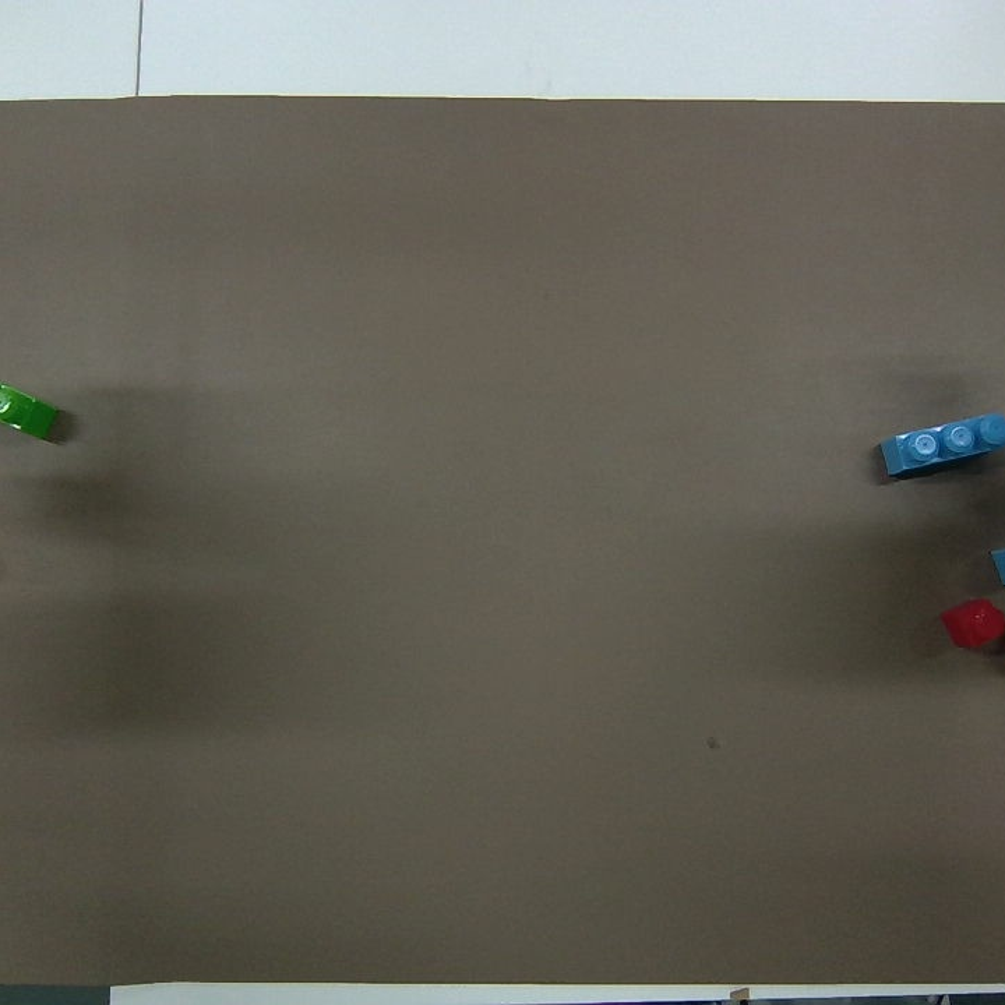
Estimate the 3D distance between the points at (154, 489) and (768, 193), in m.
0.62
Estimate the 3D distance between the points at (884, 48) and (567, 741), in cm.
71.4
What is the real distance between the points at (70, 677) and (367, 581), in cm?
27.2
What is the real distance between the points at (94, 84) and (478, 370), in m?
0.46
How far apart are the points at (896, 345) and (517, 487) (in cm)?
37.2
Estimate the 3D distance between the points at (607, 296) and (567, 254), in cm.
5.4
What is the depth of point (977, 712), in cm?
83.8
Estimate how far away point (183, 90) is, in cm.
89.6
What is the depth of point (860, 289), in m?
0.88
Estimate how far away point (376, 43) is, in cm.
91.0
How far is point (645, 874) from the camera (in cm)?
81.9
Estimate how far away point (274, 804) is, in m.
0.83
